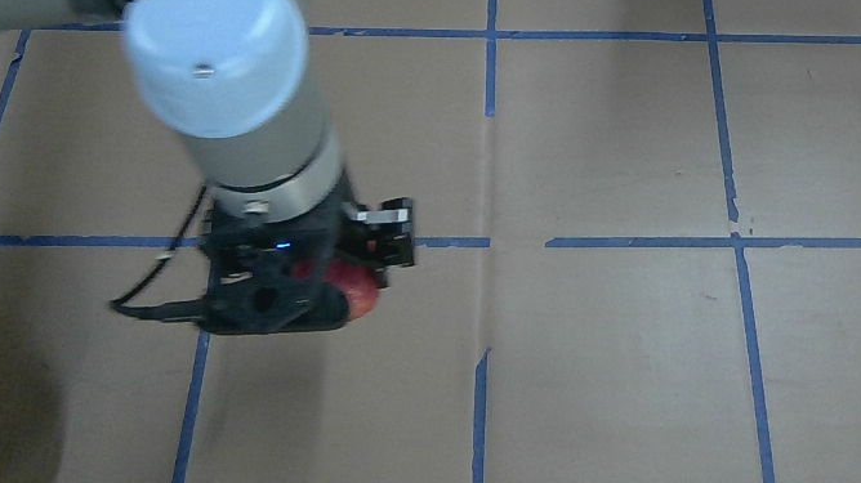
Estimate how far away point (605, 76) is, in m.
0.948
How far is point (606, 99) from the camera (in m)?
0.940
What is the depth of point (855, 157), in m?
0.915
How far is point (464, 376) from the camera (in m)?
0.792
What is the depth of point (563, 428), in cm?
77.3
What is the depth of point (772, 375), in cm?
80.3
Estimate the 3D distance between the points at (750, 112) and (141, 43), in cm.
66.3
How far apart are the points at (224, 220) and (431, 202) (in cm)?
35.4
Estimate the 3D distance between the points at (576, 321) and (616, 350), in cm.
4.5
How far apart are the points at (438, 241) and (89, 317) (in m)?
0.314
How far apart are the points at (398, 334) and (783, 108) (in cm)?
45.1
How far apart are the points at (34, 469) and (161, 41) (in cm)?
53.5
